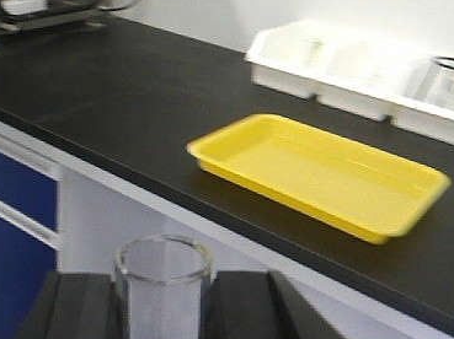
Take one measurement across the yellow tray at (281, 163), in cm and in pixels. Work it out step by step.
Actual size ≈ 34.1 cm
Endpoints: (204, 136), (424, 213)
Size in the image = sqrt((424 - 204)^2 + (213 - 136)^2) = 233 px
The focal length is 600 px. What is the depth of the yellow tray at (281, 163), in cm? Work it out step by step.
Depth = focal length * actual size / size in the image = 600 * 34.1 / 233 = 87.8 cm
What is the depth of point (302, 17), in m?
1.490
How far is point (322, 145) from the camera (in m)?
1.050
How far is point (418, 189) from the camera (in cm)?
94.8
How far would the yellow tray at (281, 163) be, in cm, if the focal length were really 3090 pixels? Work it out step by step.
Depth = focal length * actual size / size in the image = 3090 * 34.1 / 233 = 452.2 cm
